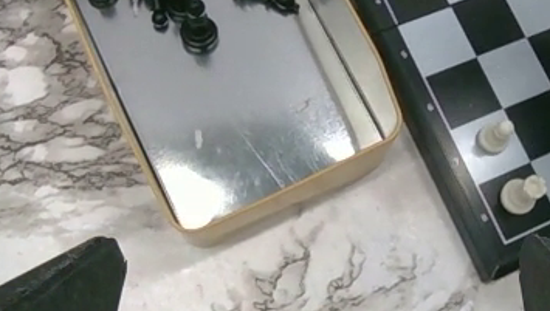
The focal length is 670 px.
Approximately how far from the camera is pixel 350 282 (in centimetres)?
33.6

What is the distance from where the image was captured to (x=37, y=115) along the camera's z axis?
1.167 ft

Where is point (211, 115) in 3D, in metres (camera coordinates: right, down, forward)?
(-0.032, -0.021, 0.354)

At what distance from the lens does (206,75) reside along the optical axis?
361 mm

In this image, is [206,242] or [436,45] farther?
[436,45]

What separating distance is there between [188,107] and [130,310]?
0.345ft

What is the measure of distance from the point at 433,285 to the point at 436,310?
1.3 cm

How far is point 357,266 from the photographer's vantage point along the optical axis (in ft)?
1.108

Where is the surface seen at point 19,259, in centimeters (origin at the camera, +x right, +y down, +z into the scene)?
(-12.2, 5.0, 33.7)

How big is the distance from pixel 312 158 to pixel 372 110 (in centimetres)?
4.2

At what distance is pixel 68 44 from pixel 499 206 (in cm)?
23.9

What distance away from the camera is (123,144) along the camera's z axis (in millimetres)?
353

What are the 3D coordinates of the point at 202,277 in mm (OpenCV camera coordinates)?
(-35, 60, 335)

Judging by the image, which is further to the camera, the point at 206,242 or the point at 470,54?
the point at 470,54

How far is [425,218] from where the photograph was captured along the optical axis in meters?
0.344

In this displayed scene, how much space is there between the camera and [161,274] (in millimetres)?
335

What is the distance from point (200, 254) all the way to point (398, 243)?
3.95 inches

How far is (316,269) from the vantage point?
13.27 inches

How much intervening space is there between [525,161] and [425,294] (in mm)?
87

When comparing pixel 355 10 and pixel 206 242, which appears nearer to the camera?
pixel 206 242

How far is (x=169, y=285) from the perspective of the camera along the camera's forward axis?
1.096 ft
